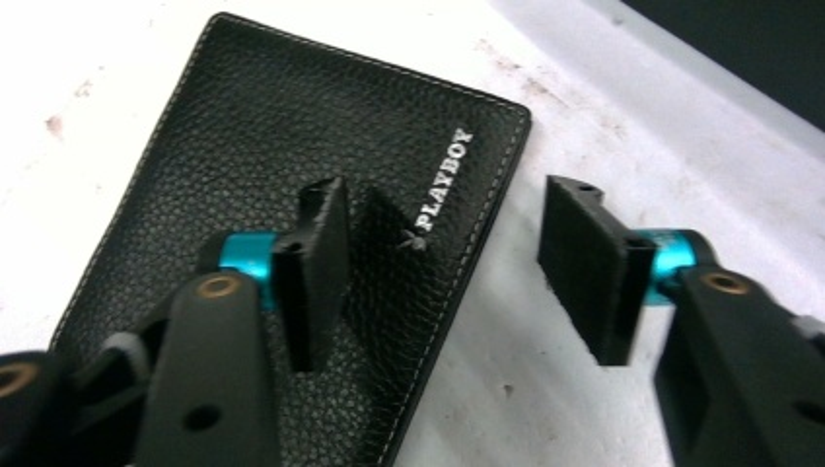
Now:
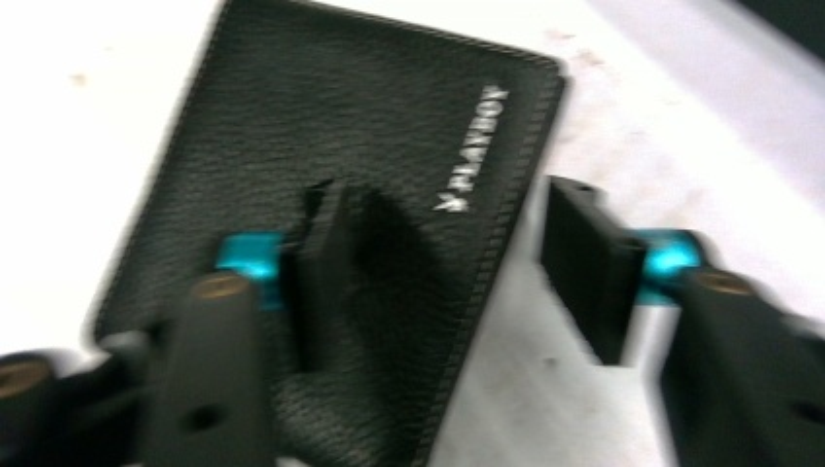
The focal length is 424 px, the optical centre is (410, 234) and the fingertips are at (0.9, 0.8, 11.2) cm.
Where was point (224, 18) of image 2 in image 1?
[203, 45]
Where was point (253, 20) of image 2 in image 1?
[233, 50]
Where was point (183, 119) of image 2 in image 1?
[156, 142]
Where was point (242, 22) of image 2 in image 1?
[221, 51]
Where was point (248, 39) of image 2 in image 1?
[226, 68]
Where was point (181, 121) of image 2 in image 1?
[154, 144]
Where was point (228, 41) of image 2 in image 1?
[206, 69]
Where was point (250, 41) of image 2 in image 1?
[227, 70]
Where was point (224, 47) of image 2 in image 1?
[201, 74]
